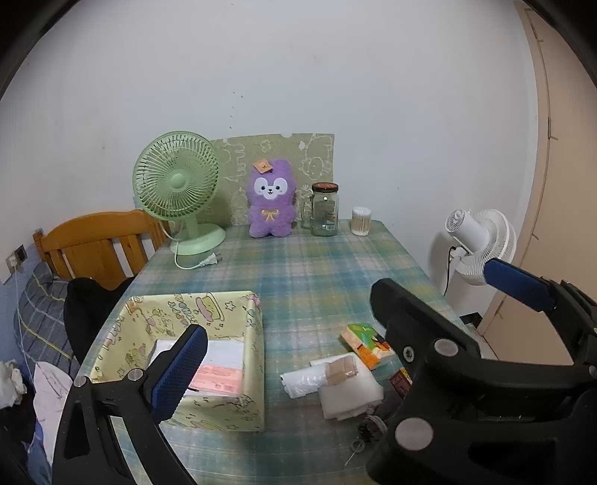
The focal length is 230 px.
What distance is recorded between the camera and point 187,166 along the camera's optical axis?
0.440m

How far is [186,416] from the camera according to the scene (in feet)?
0.579

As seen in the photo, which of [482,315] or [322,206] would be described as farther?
[482,315]

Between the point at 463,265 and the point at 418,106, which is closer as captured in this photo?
the point at 418,106

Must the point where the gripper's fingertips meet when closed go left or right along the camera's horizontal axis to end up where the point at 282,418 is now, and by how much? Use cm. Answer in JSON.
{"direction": "left", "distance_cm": 2.2}

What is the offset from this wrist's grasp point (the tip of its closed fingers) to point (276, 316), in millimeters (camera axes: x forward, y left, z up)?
(256, 41, -61)

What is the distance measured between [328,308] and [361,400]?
193 millimetres

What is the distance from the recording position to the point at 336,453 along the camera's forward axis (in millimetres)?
190

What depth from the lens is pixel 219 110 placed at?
534mm

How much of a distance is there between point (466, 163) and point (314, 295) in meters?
0.794

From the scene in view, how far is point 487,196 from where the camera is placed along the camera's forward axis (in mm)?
733

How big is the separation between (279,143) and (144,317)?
0.567 metres

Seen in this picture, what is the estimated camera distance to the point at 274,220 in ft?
2.015

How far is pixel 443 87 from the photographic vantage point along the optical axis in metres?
0.509

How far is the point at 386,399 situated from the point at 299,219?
59.9 cm

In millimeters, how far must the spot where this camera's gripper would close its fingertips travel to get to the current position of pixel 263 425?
174

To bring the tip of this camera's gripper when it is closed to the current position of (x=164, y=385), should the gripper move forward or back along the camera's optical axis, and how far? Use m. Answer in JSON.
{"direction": "back", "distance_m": 0.064}

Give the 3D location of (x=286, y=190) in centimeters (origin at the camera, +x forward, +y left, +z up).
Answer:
(61.2, 4.0, 19.5)

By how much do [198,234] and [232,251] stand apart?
0.135 meters

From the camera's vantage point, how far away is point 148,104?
473 millimetres

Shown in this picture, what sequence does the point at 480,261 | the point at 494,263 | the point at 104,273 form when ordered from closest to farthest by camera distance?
the point at 494,263, the point at 480,261, the point at 104,273

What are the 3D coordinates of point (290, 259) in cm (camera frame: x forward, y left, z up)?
(54.4, 2.4, 0.4)

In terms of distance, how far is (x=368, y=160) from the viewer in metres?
0.654

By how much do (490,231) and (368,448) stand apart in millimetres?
774

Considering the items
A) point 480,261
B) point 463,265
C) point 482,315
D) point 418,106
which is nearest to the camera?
point 418,106

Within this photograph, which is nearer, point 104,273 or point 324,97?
point 324,97

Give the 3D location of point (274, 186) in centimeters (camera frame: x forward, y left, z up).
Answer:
(60.2, 7.3, 20.2)
